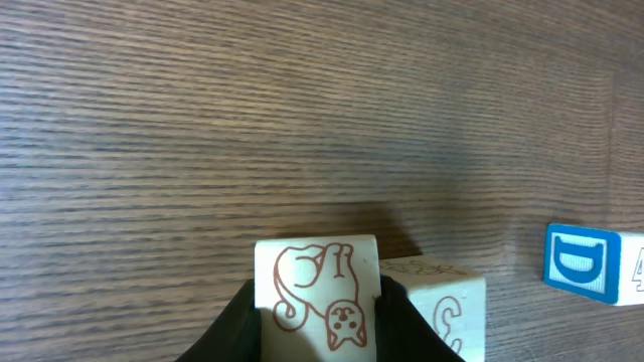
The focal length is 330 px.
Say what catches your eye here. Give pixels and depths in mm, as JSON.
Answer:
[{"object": "cat cube", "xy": [317, 296], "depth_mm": 77}, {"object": "neighbour cube", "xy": [448, 312], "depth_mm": 96}]

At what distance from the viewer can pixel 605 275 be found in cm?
13.3

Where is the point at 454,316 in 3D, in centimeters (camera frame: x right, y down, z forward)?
(3.9, 4.0, 9.7)

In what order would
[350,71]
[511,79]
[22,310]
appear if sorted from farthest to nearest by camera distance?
[511,79], [350,71], [22,310]

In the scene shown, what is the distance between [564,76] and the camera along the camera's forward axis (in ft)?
0.528

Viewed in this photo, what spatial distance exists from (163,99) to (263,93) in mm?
30

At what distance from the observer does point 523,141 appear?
151mm

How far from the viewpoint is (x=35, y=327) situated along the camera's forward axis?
0.087 metres

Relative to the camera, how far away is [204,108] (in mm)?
101

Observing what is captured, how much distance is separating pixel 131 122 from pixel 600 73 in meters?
0.220

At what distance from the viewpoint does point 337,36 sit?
0.384ft

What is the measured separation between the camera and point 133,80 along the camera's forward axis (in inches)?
3.71

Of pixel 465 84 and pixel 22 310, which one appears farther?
pixel 465 84

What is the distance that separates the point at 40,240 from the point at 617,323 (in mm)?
263

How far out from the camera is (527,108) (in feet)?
0.499

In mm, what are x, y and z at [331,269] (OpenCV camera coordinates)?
(2, 21, 78)

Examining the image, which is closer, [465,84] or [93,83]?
[93,83]

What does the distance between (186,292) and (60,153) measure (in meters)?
0.052
